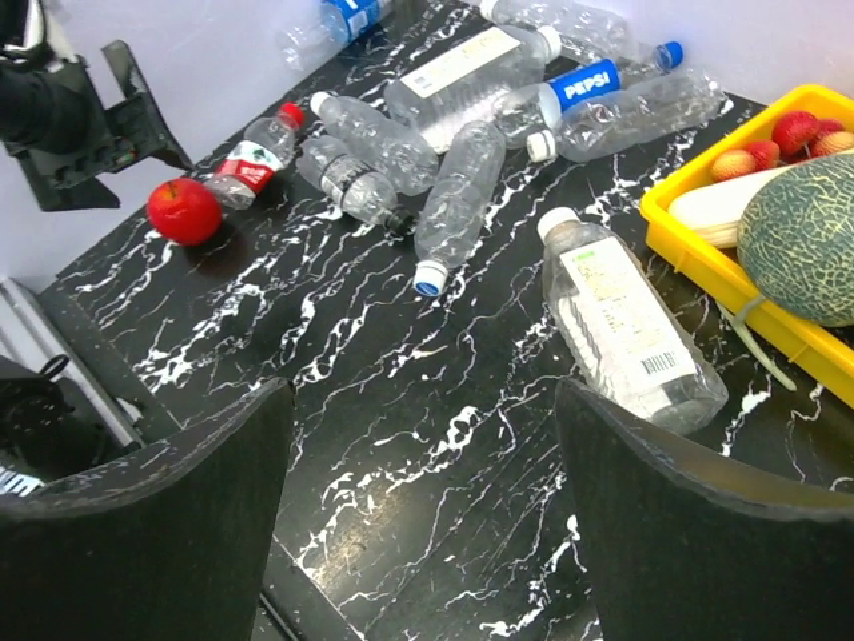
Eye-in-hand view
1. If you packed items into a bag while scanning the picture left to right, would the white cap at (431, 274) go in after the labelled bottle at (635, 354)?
no
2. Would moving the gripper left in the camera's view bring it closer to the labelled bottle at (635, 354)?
no
